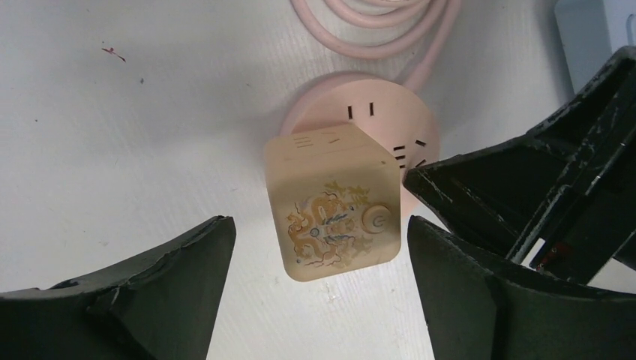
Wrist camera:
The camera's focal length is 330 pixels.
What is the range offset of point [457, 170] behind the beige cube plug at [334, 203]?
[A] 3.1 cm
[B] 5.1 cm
[A]
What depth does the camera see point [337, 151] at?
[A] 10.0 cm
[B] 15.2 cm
[B]
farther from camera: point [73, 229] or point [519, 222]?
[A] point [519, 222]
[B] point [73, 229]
[B]
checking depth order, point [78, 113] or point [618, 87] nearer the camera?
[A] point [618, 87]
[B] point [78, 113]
[A]
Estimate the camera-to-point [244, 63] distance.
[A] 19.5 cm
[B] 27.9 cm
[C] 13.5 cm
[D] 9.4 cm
[A]
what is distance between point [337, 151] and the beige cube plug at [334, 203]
2.6 cm.
